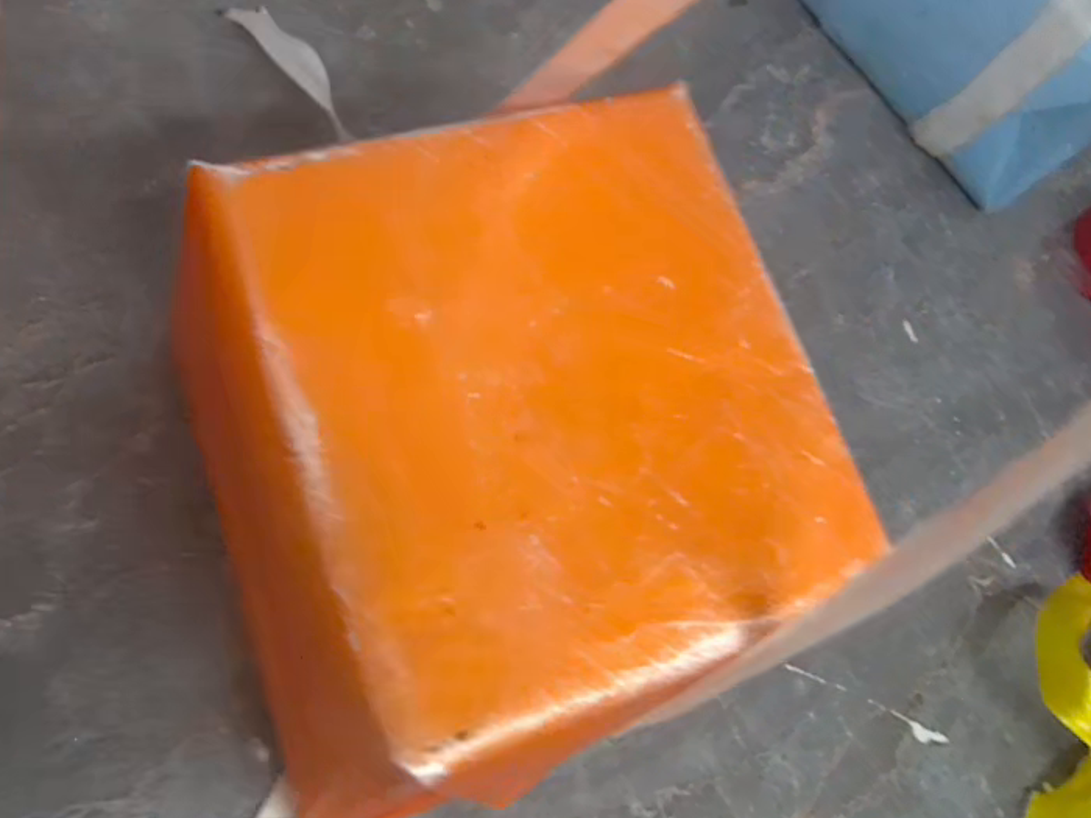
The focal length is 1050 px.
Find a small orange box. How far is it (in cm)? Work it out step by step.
Pixel: (536, 483)
Edge pixels: (442, 129), (607, 733)
Span in pixels = sqrt((607 - 442)**2 + (733 - 129)**2) = 626 px
Real span ~ 13.3 cm
Depth = focal length * real span / span in pixels = 1050 * 13.3 / 626 = 22.3 cm
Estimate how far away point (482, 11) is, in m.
0.379
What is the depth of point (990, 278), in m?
0.447
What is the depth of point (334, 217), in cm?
22.8
